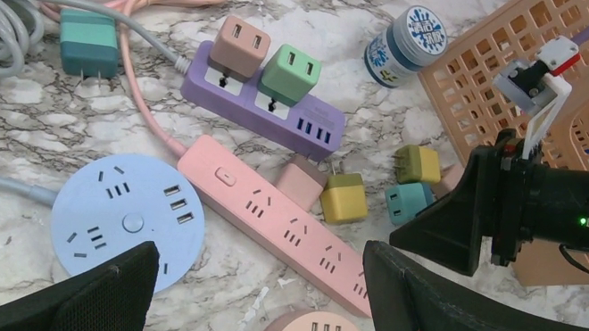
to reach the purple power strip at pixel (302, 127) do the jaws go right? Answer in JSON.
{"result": true}

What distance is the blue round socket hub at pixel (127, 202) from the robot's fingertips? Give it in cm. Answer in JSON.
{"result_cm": 17.3}

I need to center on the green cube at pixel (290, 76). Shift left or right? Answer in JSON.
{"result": "right"}

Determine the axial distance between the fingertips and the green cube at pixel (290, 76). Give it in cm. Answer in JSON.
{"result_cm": 21.1}

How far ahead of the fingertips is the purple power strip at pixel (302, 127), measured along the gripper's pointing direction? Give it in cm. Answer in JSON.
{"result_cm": 21.0}

